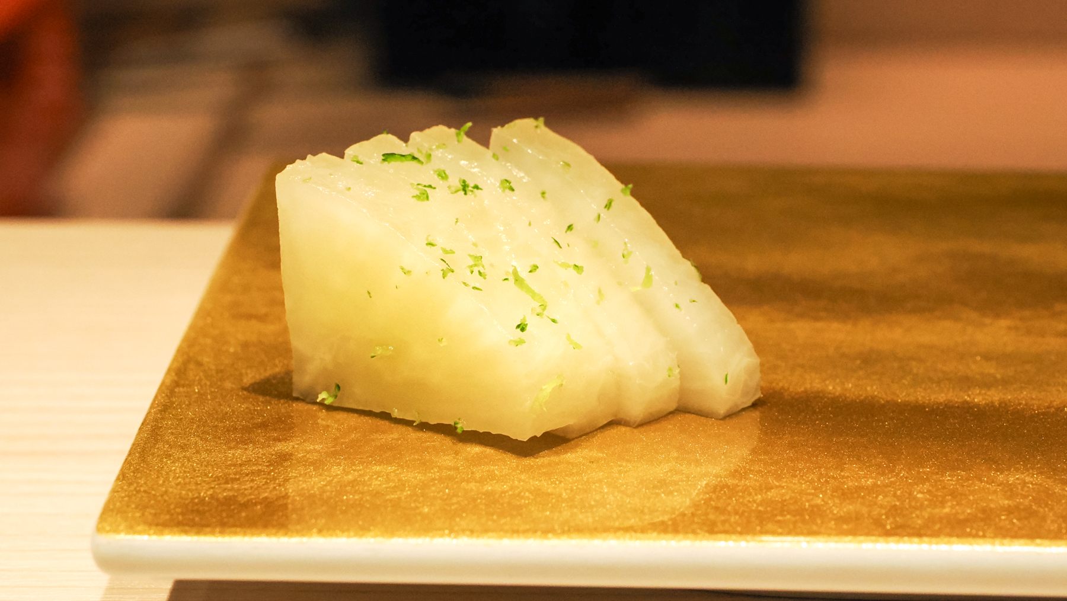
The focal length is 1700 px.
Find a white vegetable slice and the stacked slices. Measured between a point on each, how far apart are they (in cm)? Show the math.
White vegetable slice: at (641, 267), depth ≈ 22.6 cm
Stacked slices: at (494, 290), depth ≈ 21.1 cm
Offset in the image plane ≈ 1.9 cm
Depth offset = 22.6 − 21.1 = 1.5 cm
Distance = √(offset in the image plane² + depth offset²) = √(1.9² + 1.5²) = 2.4 cm
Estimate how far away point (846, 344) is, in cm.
24.0
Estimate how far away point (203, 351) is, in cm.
23.1
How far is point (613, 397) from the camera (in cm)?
21.4
